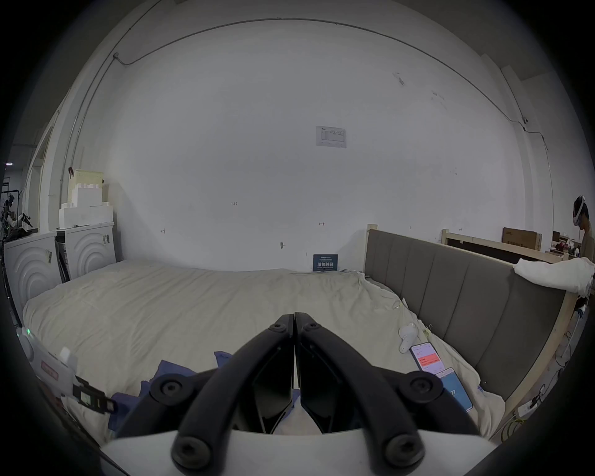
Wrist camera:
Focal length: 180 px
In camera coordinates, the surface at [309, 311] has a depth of sixty-six centimetres.
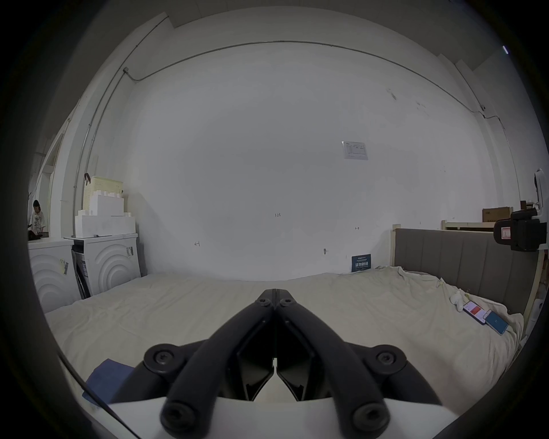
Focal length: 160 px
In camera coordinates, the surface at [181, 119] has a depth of one hundred twenty centimetres.
